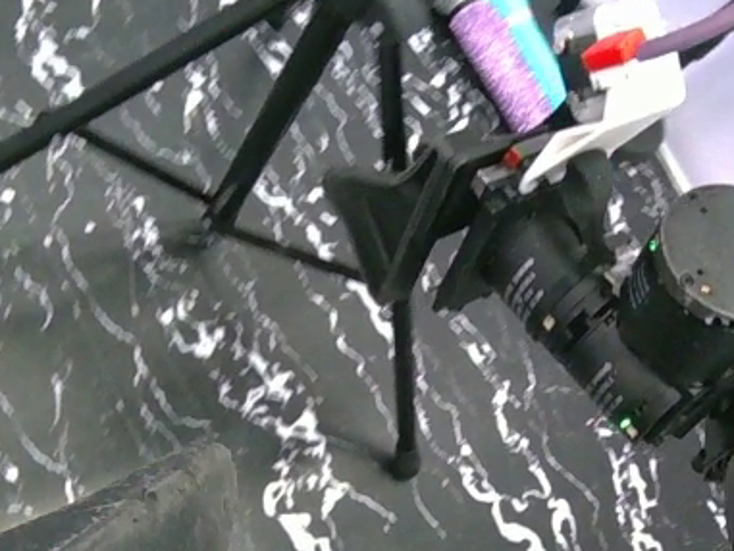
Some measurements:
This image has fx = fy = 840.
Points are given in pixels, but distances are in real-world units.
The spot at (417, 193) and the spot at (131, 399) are 10.1 inches apart.
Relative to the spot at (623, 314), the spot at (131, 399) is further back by 8.6 inches.
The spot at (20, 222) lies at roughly 21.5 inches from the camera.
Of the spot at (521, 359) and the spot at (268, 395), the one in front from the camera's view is the spot at (268, 395).
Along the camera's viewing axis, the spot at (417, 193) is 14.3 inches out.
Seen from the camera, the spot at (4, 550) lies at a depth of 3.7 inches.
